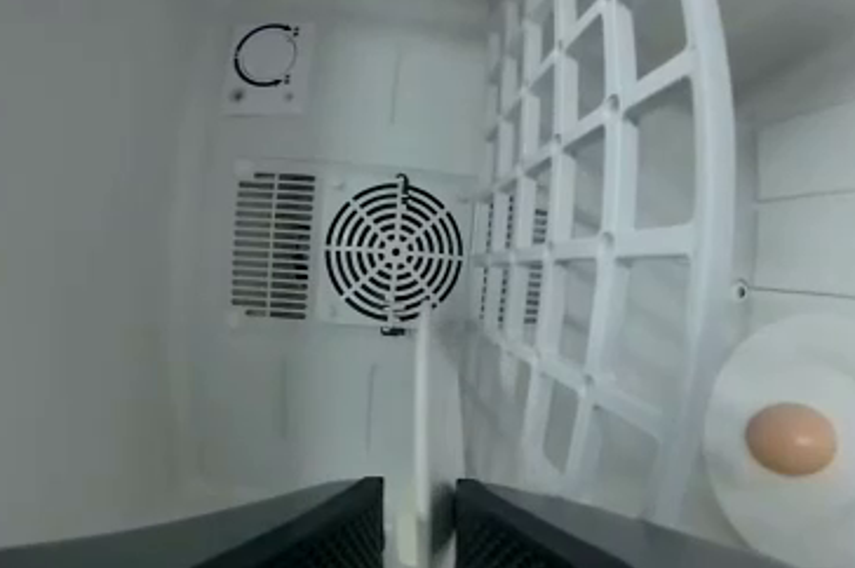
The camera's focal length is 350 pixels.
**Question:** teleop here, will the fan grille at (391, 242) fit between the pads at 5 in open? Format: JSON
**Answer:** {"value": true}

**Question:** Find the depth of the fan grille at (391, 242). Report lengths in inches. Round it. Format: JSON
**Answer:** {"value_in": 8}

